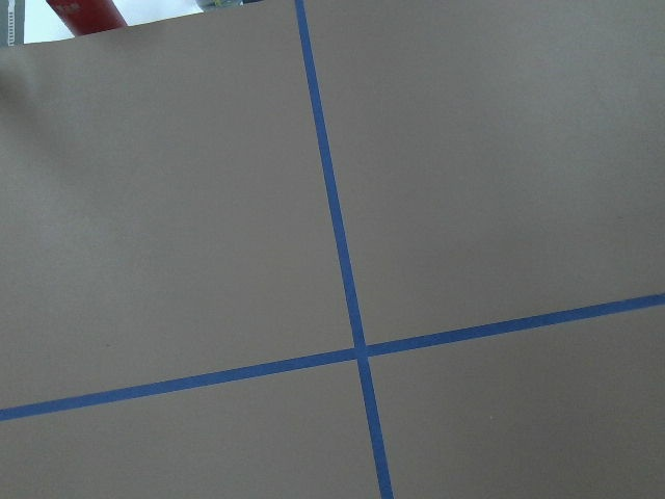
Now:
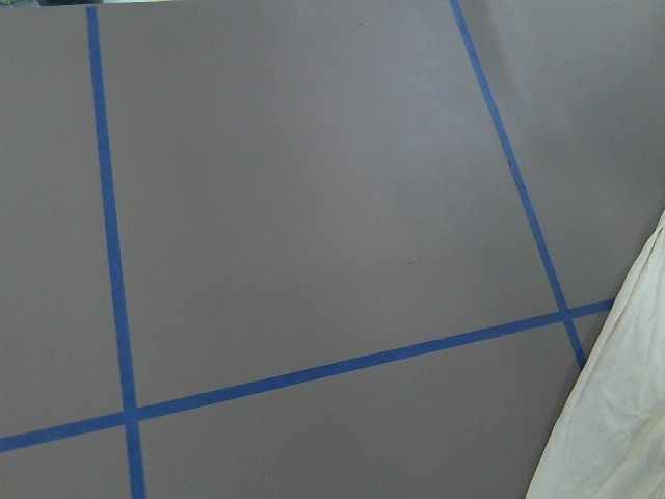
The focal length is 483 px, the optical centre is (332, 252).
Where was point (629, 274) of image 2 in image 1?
out of view
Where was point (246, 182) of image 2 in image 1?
[449, 144]
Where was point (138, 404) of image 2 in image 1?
[366, 343]
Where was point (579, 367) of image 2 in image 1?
out of view
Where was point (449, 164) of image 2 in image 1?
[659, 116]
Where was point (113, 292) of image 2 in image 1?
[339, 245]
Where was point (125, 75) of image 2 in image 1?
[334, 54]
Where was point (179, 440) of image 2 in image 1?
[404, 376]
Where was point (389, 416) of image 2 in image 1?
[606, 367]
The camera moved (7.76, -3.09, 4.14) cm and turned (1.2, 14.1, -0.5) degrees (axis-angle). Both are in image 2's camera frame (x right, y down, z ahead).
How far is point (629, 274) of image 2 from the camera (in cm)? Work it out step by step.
Same point in image 1: out of view, so can't triangulate
Depth ~ 50.1 cm
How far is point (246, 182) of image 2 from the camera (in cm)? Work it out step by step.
Same point in image 1: (449, 144)
Lens distortion: small
With the camera's turn undone = (449, 144) rotated by (-1.2, -14.1, 0.5) degrees = (329, 158)
Disparity in x = 329 - 246 = 83 px
Pixels from centre = 329 - 332 = -3 px
Depth = (focal length * move right - pixels from centre * move ahead) / disparity = (483 * 7.76 - (-3) * 4.14) / 83 = (3748.08 - (-12.42)) / 83 = 3760.5 / 83 = 45.3 cm
